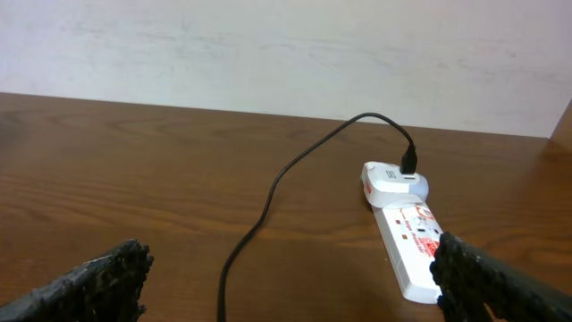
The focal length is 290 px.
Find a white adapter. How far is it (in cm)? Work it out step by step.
Pixel: (396, 191)
Edges: (388, 164), (434, 302)
Apparent size = sqrt((434 - 388)**2 + (302 - 164)**2) = 145 px
True size ~ 15.5 cm
Distance from the camera = focal length * true size / apparent size = 290 * 15.5 / 145 = 31.0 cm
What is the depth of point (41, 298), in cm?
6.2
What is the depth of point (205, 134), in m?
0.519
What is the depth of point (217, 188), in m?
0.389
